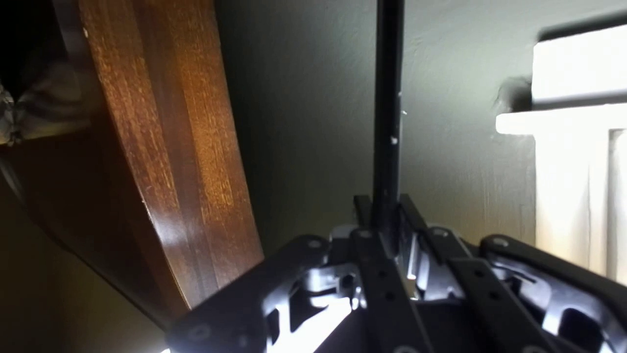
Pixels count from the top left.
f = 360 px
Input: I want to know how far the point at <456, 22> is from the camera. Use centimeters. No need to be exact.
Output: 39cm, roughly.
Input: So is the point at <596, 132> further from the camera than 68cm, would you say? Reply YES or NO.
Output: NO
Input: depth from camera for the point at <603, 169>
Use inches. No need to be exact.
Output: Around 13in.
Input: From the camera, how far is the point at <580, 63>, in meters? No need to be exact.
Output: Somewhere near 0.31m.
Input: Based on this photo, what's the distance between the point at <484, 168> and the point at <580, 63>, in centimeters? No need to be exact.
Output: Roughly 13cm in a straight line.
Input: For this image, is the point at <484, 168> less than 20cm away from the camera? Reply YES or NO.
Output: NO
